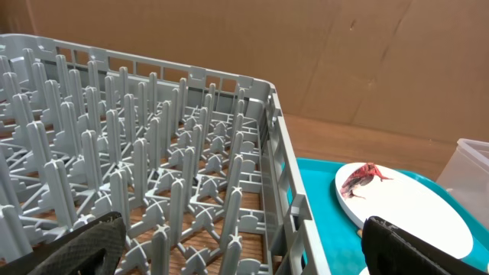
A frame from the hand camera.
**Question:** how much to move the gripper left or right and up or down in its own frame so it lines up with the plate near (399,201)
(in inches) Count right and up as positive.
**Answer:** 9.7, -7.5

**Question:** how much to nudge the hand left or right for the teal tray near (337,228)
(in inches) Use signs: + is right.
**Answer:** 4.8

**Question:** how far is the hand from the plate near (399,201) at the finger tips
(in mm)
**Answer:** 392

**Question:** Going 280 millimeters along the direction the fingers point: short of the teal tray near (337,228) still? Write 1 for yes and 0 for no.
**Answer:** 0

